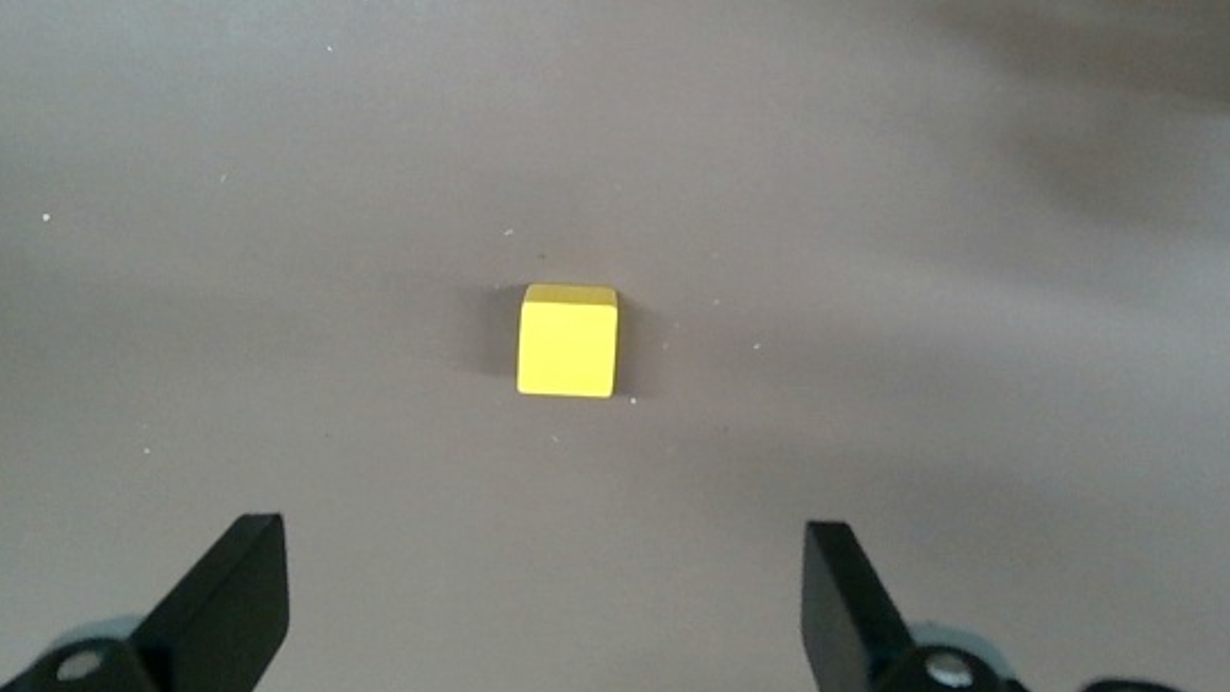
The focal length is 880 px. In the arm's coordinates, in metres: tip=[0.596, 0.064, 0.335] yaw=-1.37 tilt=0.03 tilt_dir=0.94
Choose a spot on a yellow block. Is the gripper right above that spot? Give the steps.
Yellow block: at (568, 322)
Going straight down, the gripper lands at: (597, 270)
Gap right in the image ≈ -0.014 m
Gap up in the image ≈ -0.021 m
Image right, in the arm's axes = (cos(yaw), sin(yaw)) = (cos(-1.37), sin(-1.37)) = (0.199, -0.980)
Image up, in the arm's axes = (-sin(yaw), cos(yaw)) = (0.980, 0.199)
Move = gap right · image right + gap up · image up = -0.014 · (0.199, -0.980) + (-0.021) · (0.980, 0.199) = (-0.023, 0.010) m
Target = tip + move = (0.596, 0.064) + (-0.023, 0.010) = (0.573, 0.074) m
Length of the move = √((-0.023)² + 0.010²) = 0.025 m
Lined up (within 0.02 m)? 0.025 ≥ 0.02, so no
